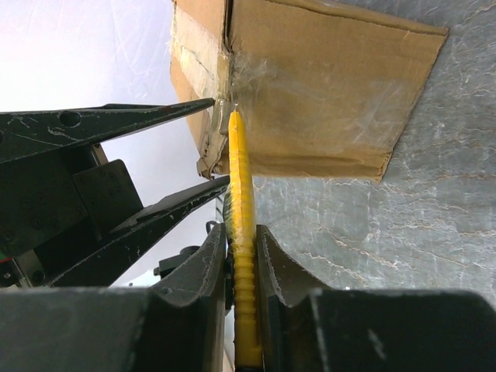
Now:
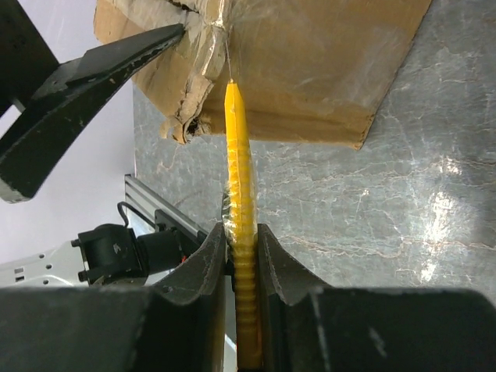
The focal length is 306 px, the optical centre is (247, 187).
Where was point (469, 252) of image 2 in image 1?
out of view
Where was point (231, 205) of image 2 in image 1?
moved
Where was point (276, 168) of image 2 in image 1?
[397, 206]
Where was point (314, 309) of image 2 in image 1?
on the gripper
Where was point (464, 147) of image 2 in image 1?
out of view
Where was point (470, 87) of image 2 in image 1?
out of view
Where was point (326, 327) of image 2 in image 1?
on the gripper
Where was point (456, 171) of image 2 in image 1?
out of view
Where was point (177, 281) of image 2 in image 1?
on the gripper
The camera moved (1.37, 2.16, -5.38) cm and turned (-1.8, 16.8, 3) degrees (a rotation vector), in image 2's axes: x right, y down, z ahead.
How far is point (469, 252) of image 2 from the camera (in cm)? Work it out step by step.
In image 1: out of view, so can't triangulate
Estimated depth ~ 17.8 cm
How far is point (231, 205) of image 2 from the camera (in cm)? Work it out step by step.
In image 1: it moved, so can't triangulate
Estimated depth ~ 12.1 cm
